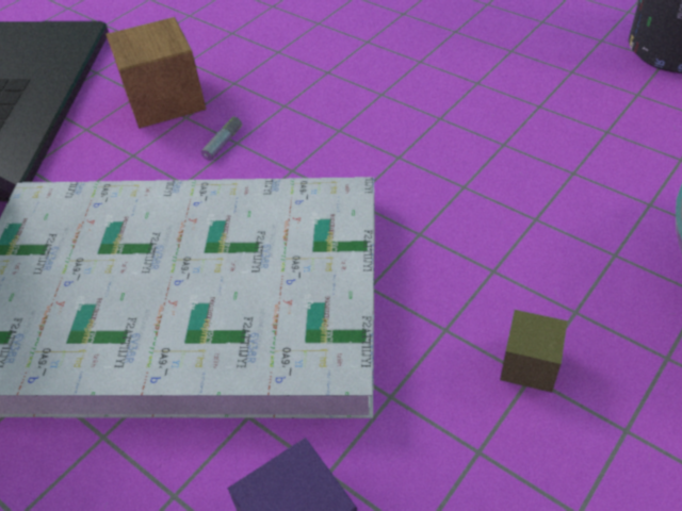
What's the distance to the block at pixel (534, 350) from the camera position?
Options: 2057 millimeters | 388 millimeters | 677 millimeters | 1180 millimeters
388 millimeters
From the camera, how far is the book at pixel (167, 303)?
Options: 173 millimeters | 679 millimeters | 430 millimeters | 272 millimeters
430 millimeters
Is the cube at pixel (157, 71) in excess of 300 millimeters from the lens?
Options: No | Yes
Yes
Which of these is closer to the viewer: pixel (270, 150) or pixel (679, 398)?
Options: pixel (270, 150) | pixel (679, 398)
pixel (679, 398)
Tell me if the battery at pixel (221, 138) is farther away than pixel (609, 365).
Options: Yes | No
Yes
